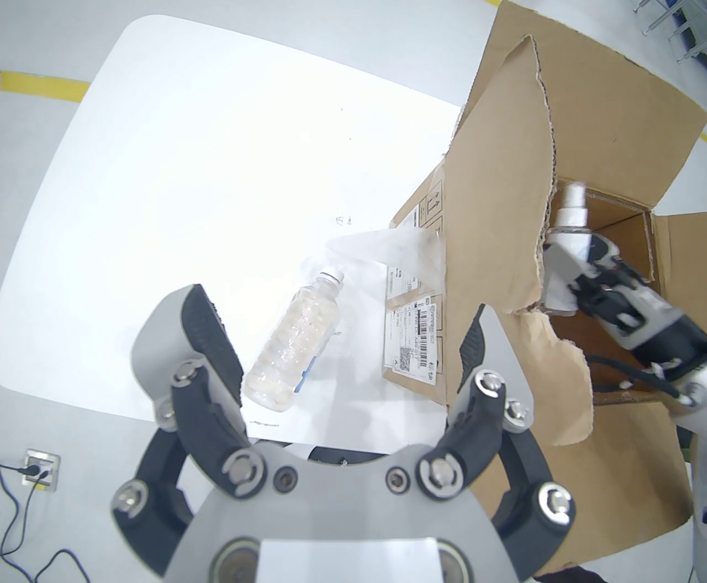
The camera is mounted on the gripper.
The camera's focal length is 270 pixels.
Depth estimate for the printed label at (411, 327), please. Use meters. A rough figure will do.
0.29 m

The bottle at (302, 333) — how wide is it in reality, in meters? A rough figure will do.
0.06 m

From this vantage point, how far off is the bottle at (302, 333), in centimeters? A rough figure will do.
32 cm

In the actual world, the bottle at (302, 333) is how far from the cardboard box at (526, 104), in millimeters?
277 mm

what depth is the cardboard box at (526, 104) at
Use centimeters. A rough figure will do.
13 cm

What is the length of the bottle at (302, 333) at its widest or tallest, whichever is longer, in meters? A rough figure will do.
0.18 m

